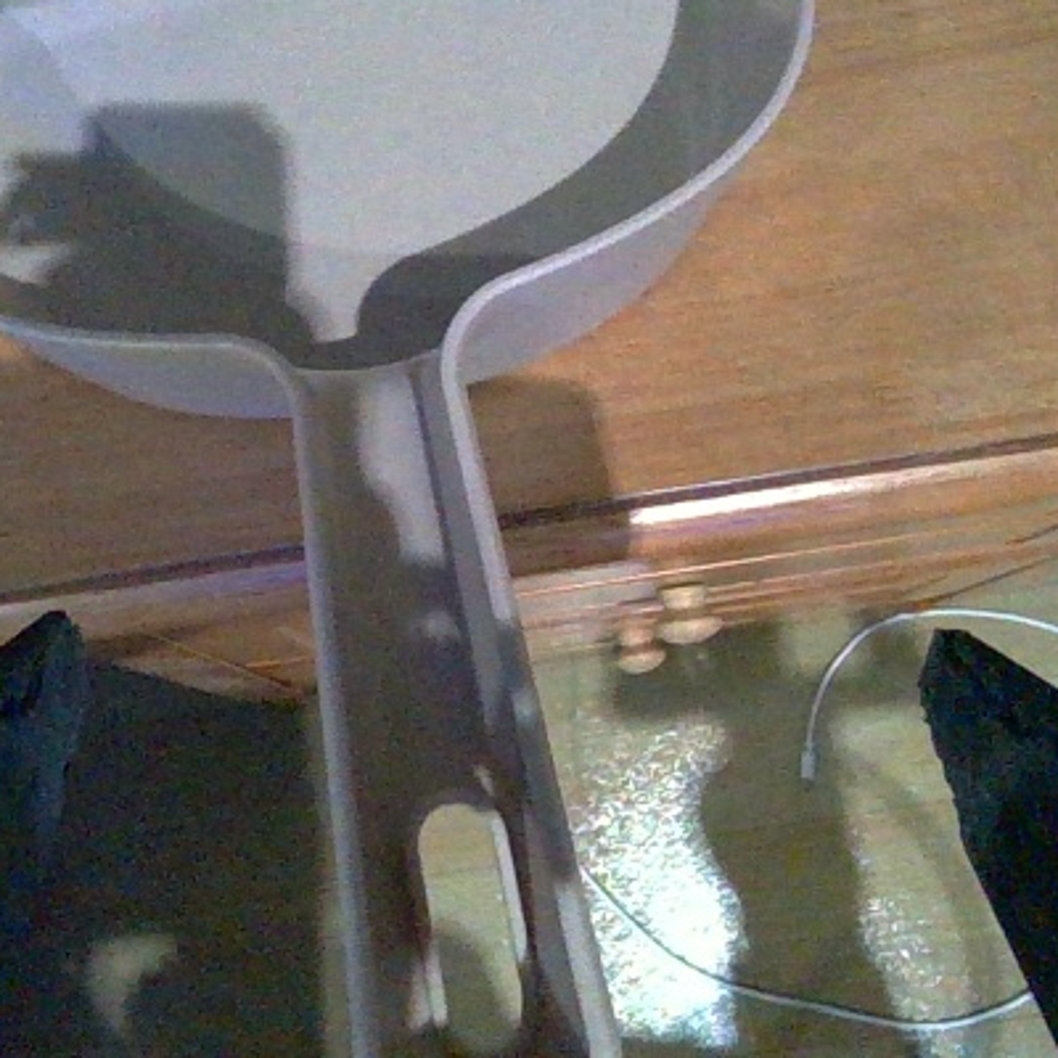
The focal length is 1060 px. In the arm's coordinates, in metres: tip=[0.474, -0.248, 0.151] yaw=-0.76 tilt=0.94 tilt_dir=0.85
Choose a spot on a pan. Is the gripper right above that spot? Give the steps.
Pan: pixel (358, 80)
Where the gripper would land: (482, 742)
Error right in the image ≈ -0.029 m
Error up in the image ≈ 0.180 m
Image right, in the arm's axes = (cos(yaw), sin(yaw)) = (cos(-0.76), sin(-0.76)) = (0.725, -0.689)
Image up, in the arm's axes = (-sin(yaw), cos(yaw)) = (0.689, 0.725)
Move = error right × image right + error up × image up = -0.029 × (0.725, -0.689) + 0.180 × (0.689, 0.725) = (0.103, 0.150) m
New position = tip + move = (0.474, -0.248) + (0.103, 0.150) = (0.577, -0.098) m
Distance to move = √(0.103² + 0.150²) = 0.182 m
Lined up (within 0.02 m)? 0.182 ≥ 0.02, so no
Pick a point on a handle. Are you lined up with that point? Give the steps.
Handle: pixel (411, 659)
Where the gripper would land: (482, 742)
Error right in the image ≈ -0.010 m
Error up in the image ≈ 0.014 m
Image right, in the arm's axes = (cos(yaw), sin(yaw)) = (cos(-0.76), sin(-0.76)) = (0.725, -0.689)
Image up, in the arm's axes = (-sin(yaw), cos(yaw)) = (0.689, 0.725)
Move = error right × image right + error up × image up = -0.010 × (0.725, -0.689) + 0.014 × (0.689, 0.725) = (0.002, 0.017) m
New position = tip + move = (0.474, -0.248) + (0.002, 0.017) = (0.476, -0.231) m
Distance to move = √(0.002² + 0.017²) = 0.017 m
Lined up (within 0.02 m)? 0.017 < 0.02, so yes
